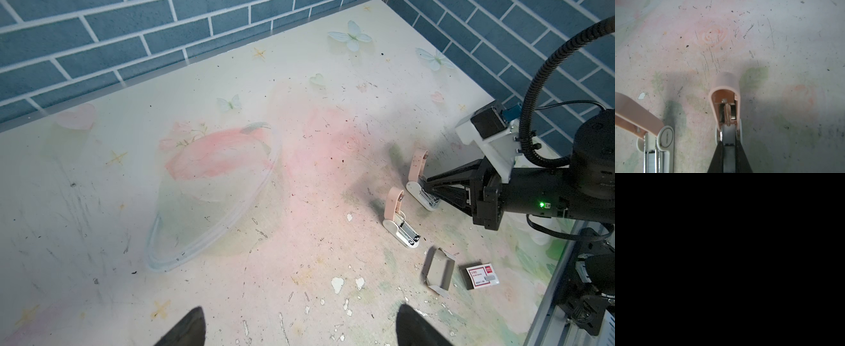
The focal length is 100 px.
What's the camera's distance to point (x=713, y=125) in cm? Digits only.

12.3

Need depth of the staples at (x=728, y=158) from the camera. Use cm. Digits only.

7.8

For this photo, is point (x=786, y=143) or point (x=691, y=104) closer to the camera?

point (x=786, y=143)

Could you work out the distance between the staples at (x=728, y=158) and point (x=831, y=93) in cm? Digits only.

13.8

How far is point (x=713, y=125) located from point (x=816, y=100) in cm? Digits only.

12.9

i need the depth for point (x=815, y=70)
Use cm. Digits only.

12.7

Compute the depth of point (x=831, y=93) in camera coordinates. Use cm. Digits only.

11.8

